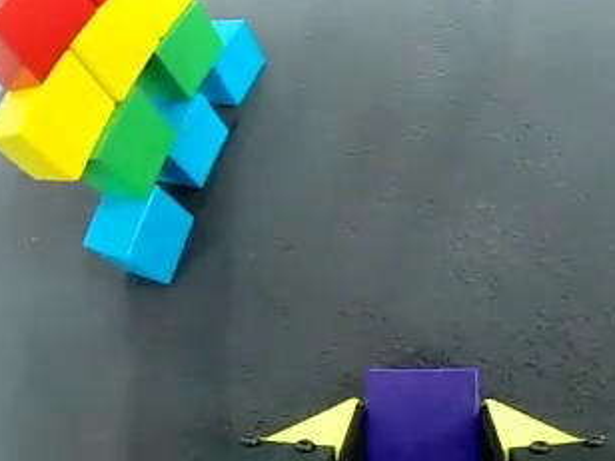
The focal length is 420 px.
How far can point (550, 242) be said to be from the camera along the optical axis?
12.8 centimetres

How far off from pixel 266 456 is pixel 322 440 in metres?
0.015

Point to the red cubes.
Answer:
(34, 18)

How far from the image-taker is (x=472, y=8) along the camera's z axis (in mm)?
185

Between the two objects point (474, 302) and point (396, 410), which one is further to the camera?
point (474, 302)

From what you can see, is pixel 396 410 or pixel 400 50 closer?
pixel 396 410

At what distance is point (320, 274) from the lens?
0.150m

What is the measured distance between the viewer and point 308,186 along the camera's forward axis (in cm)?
16.7

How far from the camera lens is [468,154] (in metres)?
0.151

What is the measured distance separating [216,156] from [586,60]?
0.177 metres

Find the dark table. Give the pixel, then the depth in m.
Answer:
(562, 116), 0.146 m

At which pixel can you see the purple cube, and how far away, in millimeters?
(422, 426), 93 millimeters

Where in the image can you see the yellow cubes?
(56, 116)

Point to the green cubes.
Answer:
(132, 140)

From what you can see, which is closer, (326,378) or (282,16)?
(326,378)

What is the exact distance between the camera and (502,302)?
0.414 ft

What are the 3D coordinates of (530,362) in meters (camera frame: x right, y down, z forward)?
(0.069, 0.043, 0.115)

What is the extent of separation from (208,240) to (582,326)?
0.145 m

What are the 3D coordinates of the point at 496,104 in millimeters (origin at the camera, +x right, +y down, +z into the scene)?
(76, -54, 157)

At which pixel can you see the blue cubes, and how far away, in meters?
(136, 230), 0.145 meters

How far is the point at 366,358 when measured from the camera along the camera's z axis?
5.25 inches

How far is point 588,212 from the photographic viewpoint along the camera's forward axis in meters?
0.128

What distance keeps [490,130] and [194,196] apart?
0.128m
